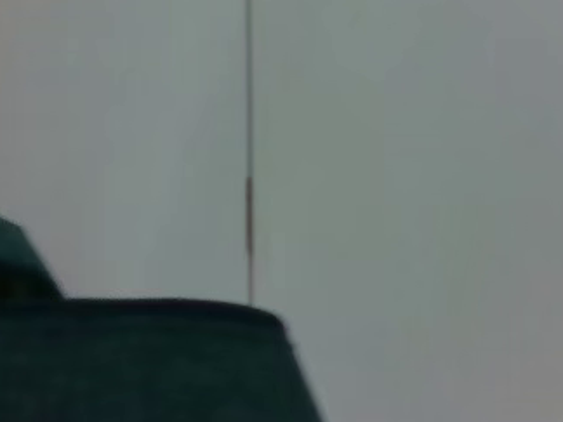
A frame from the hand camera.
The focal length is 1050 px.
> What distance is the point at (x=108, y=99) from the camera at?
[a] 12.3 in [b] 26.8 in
[b]
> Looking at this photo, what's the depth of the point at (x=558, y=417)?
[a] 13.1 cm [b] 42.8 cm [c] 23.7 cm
[b]
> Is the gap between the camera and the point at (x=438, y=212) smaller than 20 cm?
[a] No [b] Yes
[a]
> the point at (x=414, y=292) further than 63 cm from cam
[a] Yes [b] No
[b]
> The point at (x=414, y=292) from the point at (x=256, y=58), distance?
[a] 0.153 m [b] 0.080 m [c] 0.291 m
[a]
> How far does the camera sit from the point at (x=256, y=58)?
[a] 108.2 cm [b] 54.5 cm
[b]
